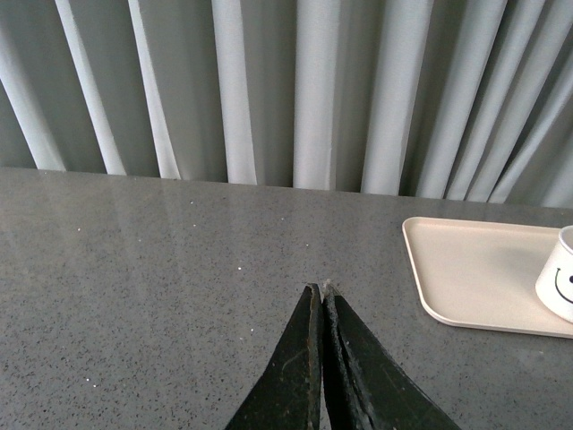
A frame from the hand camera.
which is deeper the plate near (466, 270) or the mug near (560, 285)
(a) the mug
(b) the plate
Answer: b
